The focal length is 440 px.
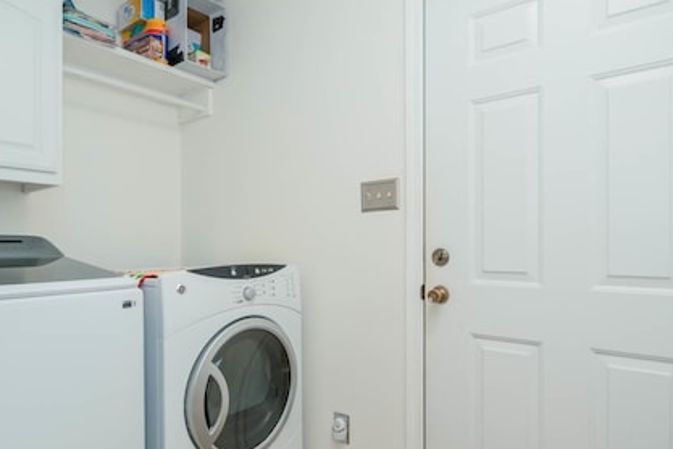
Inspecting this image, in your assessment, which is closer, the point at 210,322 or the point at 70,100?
the point at 210,322

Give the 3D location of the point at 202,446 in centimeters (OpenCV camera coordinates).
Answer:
(-45, 74, 142)

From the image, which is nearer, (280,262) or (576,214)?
(576,214)

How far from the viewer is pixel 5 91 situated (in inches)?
56.4

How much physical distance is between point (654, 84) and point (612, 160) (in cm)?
22

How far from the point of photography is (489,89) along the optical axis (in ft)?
4.99

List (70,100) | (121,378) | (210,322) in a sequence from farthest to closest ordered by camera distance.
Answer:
1. (70,100)
2. (210,322)
3. (121,378)

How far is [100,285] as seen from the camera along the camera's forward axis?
47.7 inches

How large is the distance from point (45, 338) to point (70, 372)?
12 centimetres

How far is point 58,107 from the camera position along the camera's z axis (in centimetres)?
158

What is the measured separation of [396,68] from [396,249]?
27.6 inches

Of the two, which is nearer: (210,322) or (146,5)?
(210,322)

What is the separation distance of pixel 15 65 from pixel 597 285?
204 cm

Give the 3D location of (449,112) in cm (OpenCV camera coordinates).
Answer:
(40, -40, 160)

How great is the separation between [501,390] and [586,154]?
31.3 inches

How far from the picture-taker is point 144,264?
90.7 inches

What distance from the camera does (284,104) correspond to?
2044mm

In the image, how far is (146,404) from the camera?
4.55 feet

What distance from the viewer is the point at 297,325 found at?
184 centimetres

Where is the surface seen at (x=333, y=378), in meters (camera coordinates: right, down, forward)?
(-0.02, 0.66, 1.86)

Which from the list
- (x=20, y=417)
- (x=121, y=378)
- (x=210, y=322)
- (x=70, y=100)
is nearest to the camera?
(x=20, y=417)

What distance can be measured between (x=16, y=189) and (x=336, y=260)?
4.65ft

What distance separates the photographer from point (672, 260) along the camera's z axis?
1.26 meters
